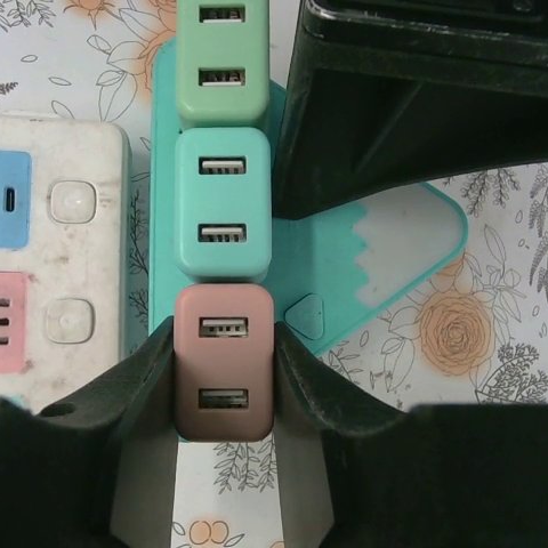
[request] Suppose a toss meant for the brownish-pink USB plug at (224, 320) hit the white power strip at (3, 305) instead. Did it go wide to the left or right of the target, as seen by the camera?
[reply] left
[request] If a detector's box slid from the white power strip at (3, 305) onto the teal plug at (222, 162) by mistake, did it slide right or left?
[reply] right
